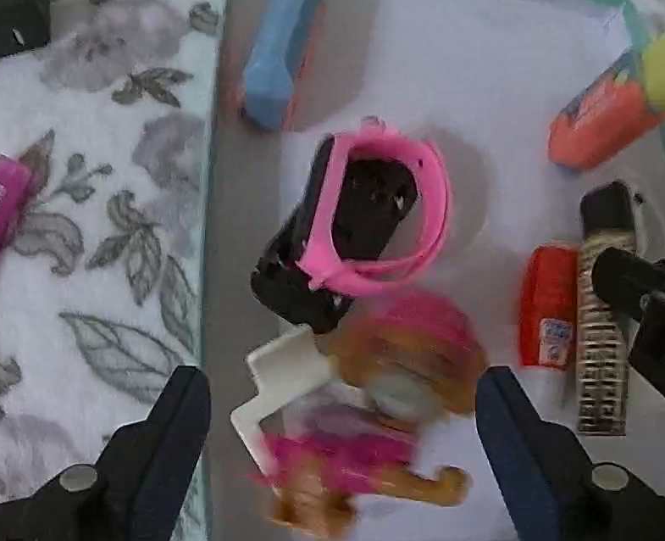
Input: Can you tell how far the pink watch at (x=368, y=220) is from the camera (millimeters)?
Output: 182mm
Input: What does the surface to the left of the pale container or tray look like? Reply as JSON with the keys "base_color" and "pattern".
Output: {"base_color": "white", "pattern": "grey leaves and flowers"}
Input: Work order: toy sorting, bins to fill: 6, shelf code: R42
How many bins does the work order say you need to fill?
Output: 6 bins
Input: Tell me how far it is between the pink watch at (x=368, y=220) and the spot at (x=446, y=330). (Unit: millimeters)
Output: 48mm
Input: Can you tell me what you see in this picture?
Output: Between my dark gripper fingers is a blurry doll in pink, with a pink band, a black object, a white angular piece and several small colourful items around it on a pale surface.
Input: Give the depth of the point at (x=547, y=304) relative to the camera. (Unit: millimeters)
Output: 194mm
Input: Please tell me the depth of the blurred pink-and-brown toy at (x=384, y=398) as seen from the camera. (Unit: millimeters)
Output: 173mm
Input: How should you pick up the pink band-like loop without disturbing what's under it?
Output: Pinch one side of the loop gently and lift it straight up, clear of the black object beneath.
